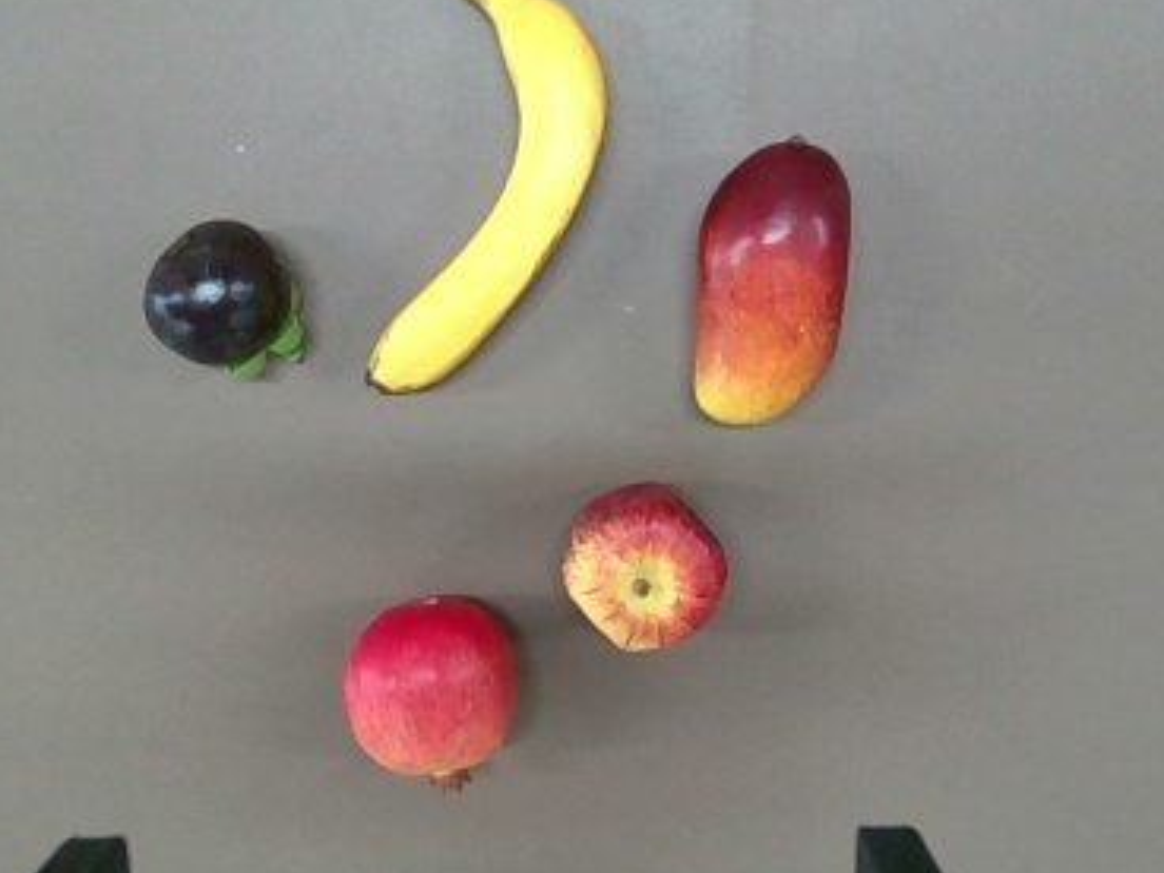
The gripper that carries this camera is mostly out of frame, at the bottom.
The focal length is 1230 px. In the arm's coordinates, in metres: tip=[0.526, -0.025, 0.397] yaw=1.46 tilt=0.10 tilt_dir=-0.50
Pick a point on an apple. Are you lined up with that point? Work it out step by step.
Apple: pixel (643, 570)
Going straight down, the gripper lands at: (591, 371)
Offset right in the image ≈ 0.022 m
Offset up in the image ≈ -0.072 m
Image right, in the arm's axes = (cos(yaw), sin(yaw)) = (cos(1.46), sin(1.46)) = (0.111, 0.994)
Image up, in the arm's axes = (-sin(yaw), cos(yaw)) = (-0.994, 0.111)
Move = offset right · image right + offset up · image up = 0.022 · (0.111, 0.994) + (-0.072) · (-0.994, 0.111) = (0.074, 0.014) m
Goal = tip + move = (0.526, -0.025) + (0.074, 0.014) = (0.600, -0.011) m
Distance to move = √(0.074² + 0.014²) = 0.075 m
Lined up (within 0.02 m)? 0.075 ≥ 0.02, so no
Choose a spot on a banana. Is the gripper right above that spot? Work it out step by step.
Banana: pixel (447, 321)
Going straight down, the gripper lands at: (591, 371)
Offset right in the image ≈ -0.060 m
Offset up in the image ≈ 0.027 m
Image right, in the arm's axes = (cos(yaw), sin(yaw)) = (cos(1.46), sin(1.46)) = (0.111, 0.994)
Image up, in the arm's axes = (-sin(yaw), cos(yaw)) = (-0.994, 0.111)
Move = offset right · image right + offset up · image up = -0.060 · (0.111, 0.994) + 0.027 · (-0.994, 0.111) = (-0.033, -0.057) m
Goal = tip + move = (0.526, -0.025) + (-0.033, -0.057) = (0.493, -0.082) m
Distance to move = √((-0.033)² + (-0.057)²) = 0.066 m
Lined up (within 0.02 m)? 0.066 ≥ 0.02, so no
